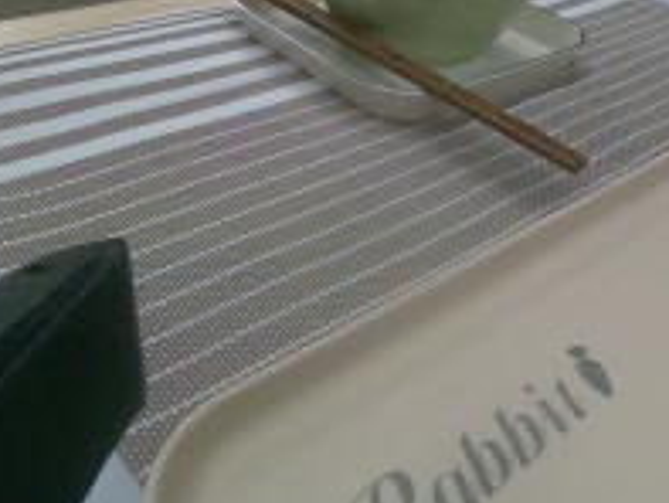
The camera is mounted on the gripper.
The scene depth at the spot at [361, 232] is 0.262 m.
Relative to the camera, the spot at [511, 324] sits at a depth of 0.223 m.
The distance between the camera and the spot at [28, 185] comes out to 0.275 m.
Of the spot at [117, 39] and the spot at [334, 164], the one in front from the camera's view is the spot at [334, 164].
The camera sees the spot at [290, 385] at a depth of 0.196 m.
